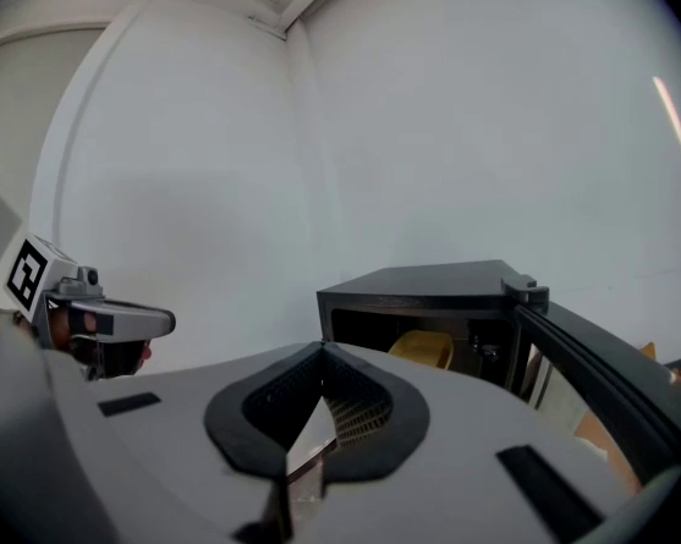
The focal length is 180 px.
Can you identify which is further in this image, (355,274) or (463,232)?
(355,274)

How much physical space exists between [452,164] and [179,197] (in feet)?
2.770

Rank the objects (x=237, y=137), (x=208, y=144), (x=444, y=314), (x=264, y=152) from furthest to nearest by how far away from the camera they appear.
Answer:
(x=264, y=152), (x=237, y=137), (x=208, y=144), (x=444, y=314)

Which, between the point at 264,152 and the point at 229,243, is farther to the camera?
the point at 264,152

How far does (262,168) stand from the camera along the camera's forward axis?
63.1cm

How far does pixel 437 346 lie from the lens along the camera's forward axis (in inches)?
15.36

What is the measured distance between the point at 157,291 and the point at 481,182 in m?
0.970

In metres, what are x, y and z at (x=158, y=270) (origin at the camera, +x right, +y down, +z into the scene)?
(-0.507, 0.006, 0.380)

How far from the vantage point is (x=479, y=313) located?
22.3 cm

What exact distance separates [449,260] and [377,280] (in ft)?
0.888

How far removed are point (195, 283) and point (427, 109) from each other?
0.929 meters

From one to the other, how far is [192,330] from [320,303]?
415mm

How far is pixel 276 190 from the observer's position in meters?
0.684

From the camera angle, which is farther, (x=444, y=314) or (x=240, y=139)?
(x=240, y=139)

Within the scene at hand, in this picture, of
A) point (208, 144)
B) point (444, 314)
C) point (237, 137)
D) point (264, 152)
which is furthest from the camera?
point (264, 152)

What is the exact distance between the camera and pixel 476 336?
0.277 m

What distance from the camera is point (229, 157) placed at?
527 millimetres

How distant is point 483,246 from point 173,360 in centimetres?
96.2

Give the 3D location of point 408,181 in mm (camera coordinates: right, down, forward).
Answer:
(233, -298, 558)

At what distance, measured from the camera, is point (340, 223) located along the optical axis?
0.736 m

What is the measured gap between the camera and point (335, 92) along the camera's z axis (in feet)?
2.046

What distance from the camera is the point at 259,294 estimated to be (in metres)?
0.624

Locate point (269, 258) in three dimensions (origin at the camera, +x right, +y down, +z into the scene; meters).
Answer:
(-0.266, -0.049, 0.658)
